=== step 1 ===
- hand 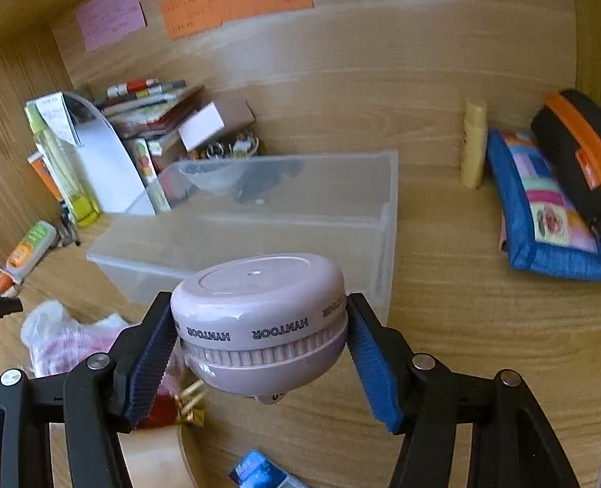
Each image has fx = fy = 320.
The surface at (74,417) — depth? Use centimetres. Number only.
4.9

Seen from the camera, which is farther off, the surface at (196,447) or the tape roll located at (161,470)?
surface at (196,447)

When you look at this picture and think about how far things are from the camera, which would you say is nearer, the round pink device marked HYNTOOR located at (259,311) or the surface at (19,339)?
round pink device marked HYNTOOR located at (259,311)

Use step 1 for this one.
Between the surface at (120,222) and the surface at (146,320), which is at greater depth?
surface at (120,222)

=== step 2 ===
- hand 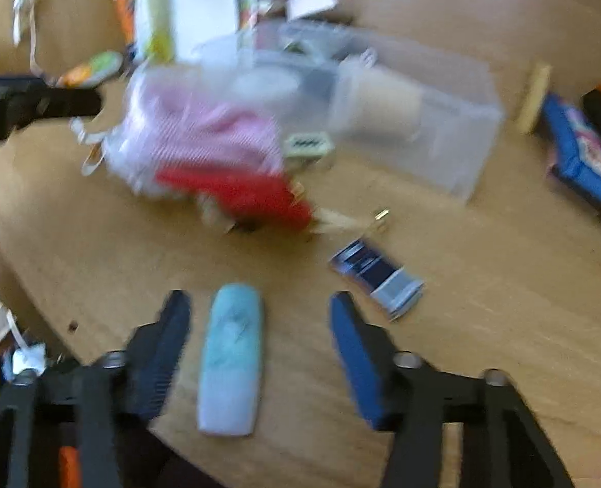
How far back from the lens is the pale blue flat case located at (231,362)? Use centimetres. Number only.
12.4

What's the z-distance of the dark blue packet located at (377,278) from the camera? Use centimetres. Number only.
16.9

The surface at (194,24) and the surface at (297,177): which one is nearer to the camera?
surface at (297,177)

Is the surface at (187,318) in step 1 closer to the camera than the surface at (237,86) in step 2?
Yes

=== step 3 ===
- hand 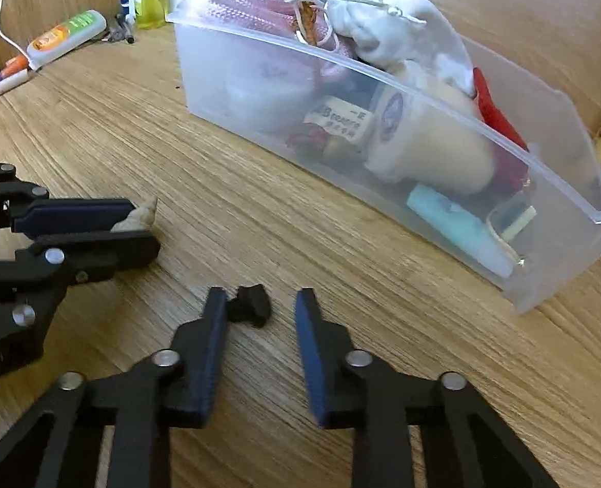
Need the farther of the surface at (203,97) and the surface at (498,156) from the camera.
surface at (203,97)

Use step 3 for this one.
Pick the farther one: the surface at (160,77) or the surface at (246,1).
surface at (160,77)

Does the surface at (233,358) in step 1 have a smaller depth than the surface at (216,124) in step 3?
Yes

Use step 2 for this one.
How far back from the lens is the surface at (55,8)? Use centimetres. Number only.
26.3

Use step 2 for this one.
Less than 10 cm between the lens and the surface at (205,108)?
No

